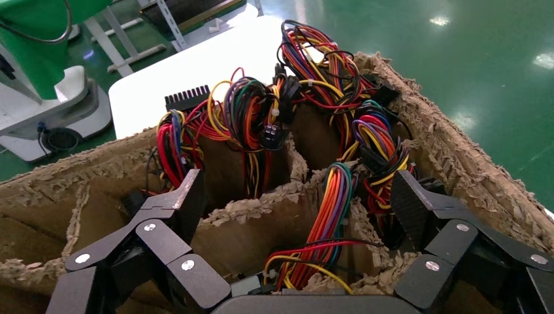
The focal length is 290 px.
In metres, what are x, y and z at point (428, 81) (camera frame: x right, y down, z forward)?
(0.820, -0.433, 1.555)

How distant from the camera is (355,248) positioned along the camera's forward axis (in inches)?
7.48

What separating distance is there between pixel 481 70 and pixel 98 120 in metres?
2.22

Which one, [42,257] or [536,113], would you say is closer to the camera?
[42,257]

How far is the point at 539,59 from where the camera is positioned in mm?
1450

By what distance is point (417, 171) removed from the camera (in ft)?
0.72

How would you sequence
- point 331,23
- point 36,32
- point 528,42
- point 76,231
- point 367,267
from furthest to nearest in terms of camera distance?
point 331,23 > point 528,42 > point 36,32 > point 76,231 > point 367,267

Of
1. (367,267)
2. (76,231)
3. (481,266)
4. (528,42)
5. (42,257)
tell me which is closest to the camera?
(481,266)

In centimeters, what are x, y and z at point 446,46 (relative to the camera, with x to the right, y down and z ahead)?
(100.1, -68.1, 168.7)

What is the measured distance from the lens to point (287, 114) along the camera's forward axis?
0.24m

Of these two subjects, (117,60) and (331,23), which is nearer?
(117,60)

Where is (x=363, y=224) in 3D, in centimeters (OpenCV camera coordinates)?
(5.5, 4.2, 18.6)

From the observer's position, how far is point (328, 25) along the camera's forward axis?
2.15m

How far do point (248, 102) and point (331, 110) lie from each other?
0.07 m

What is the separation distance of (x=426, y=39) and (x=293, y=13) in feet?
3.72

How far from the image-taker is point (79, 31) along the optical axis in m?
3.07

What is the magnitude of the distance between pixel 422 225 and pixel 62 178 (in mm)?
294

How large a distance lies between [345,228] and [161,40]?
2684mm

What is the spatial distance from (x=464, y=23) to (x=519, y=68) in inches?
20.02

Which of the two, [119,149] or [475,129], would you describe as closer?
[119,149]

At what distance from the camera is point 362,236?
7.13 inches

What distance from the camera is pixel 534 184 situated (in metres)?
1.09

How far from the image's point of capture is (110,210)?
0.908 feet
